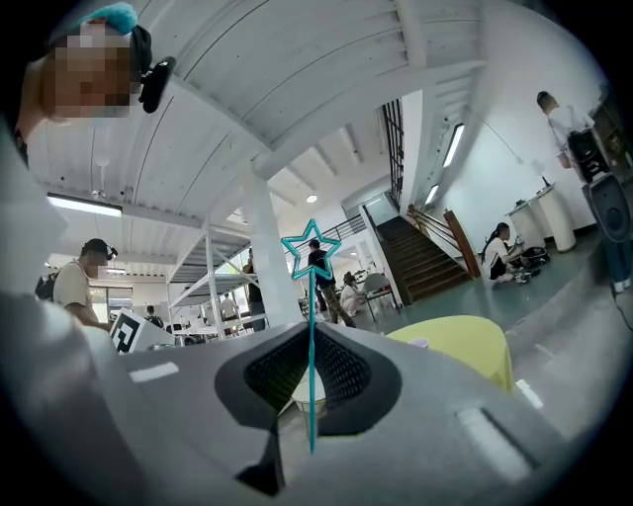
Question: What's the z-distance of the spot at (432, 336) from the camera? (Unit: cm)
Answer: 51.0

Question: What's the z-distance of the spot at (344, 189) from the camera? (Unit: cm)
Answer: 720.3

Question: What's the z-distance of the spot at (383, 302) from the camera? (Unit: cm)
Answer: 318.4

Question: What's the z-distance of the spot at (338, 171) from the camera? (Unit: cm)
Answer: 709.2

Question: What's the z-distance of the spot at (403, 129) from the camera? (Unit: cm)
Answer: 218.5

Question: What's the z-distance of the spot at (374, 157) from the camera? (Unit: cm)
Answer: 657.1

